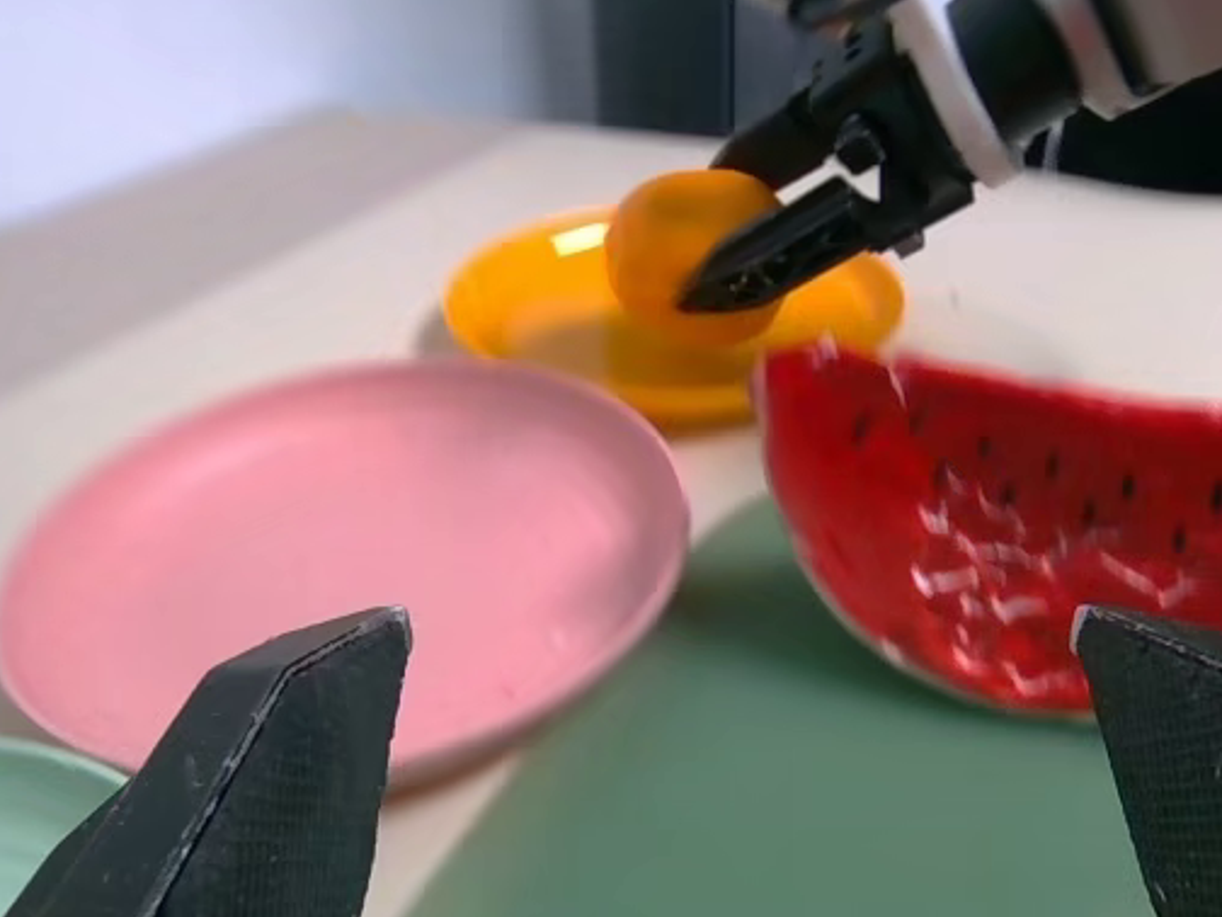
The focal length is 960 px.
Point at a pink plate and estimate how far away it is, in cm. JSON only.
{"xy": [498, 503], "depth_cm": 32.0}
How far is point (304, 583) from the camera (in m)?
0.290
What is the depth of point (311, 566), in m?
0.296
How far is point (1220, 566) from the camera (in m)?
0.219
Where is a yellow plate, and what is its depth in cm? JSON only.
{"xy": [529, 299], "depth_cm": 44.3}
